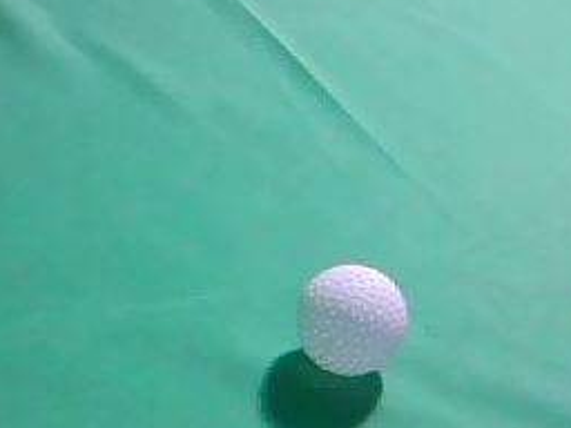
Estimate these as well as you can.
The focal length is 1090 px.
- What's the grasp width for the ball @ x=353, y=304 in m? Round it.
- 0.04 metres
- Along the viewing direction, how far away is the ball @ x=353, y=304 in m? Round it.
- 0.38 metres
